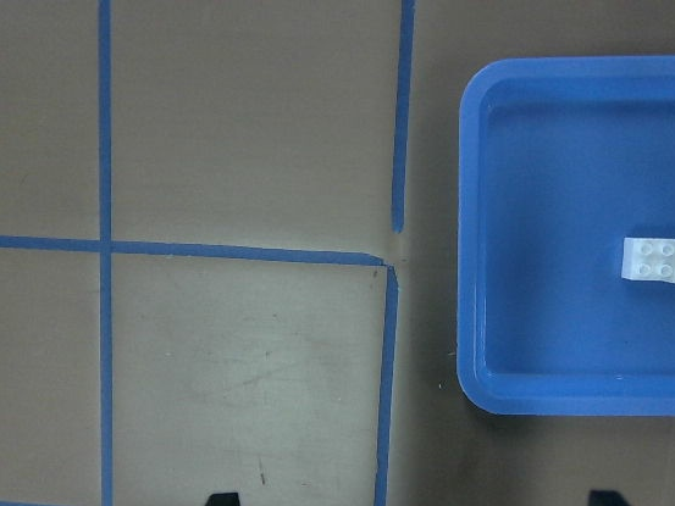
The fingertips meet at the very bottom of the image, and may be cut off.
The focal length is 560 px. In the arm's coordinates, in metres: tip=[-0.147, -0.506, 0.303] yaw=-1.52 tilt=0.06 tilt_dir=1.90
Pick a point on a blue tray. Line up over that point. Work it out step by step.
Blue tray: at (587, 153)
Going straight down, the gripper lands at: (408, 318)
Offset right in the image ≈ 0.139 m
Offset up in the image ≈ 0.132 m
Image right, in the arm's axes = (cos(yaw), sin(yaw)) = (cos(-1.52), sin(-1.52)) = (0.051, -0.999)
Image up, in the arm's axes = (-sin(yaw), cos(yaw)) = (0.999, 0.051)
Move = offset right * image right + offset up * image up = 0.139 * (0.051, -0.999) + 0.132 * (0.999, 0.051) = (0.139, -0.132) m
Target = tip + move = (-0.147, -0.506) + (0.139, -0.132) = (-0.008, -0.638) m
Distance to move = sqrt(0.139^2 + (-0.132)^2) = 0.192 m
Lined up before the move (within 0.02 m)? 0.192 >= 0.02, so no
